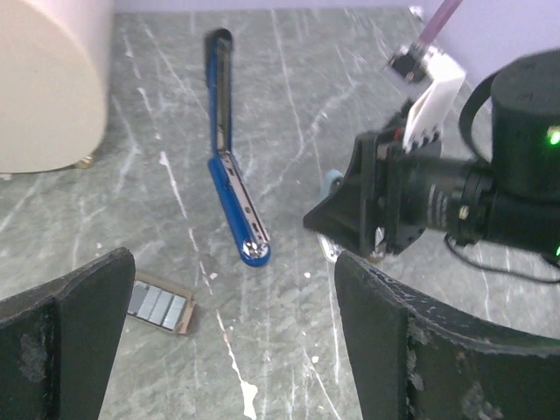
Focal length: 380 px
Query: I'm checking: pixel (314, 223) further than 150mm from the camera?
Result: Yes.
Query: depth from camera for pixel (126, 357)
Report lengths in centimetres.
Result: Around 35cm.
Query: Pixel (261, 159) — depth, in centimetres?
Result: Around 52cm.
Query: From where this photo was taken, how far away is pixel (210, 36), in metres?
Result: Around 0.40m.
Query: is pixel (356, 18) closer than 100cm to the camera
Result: Yes.
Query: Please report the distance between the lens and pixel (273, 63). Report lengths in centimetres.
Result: Around 62cm.
